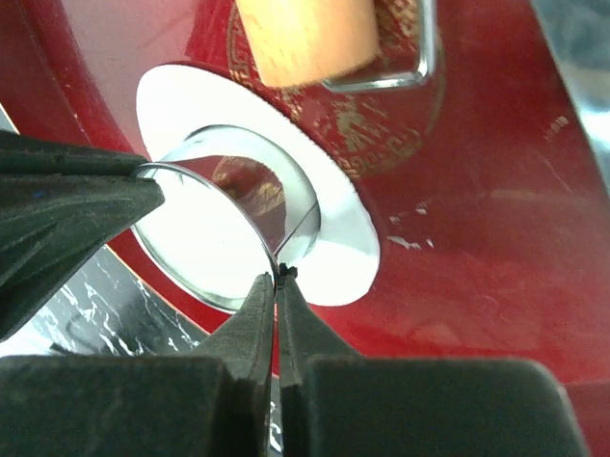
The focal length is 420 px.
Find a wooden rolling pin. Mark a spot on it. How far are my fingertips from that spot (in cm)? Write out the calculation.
Where the fingertips would meet: at (261, 279), depth ~ 14.9 cm
Wooden rolling pin: at (311, 35), depth ~ 8.8 cm
Ahead = object depth - fingertip depth = 8.8 - 14.9 = -6.1 cm
Right of the fingertips ~ 1.4 cm
Down from the fingertips ~ -5.9 cm
Total distance = sqrt(ahead**2 + right**2 + down**2) = sqrt((-6.1)**2 + 1.4**2 + (-5.9)**2) = 8.6 cm
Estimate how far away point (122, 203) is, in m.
0.146
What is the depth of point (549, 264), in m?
0.125
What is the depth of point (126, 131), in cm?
19.0
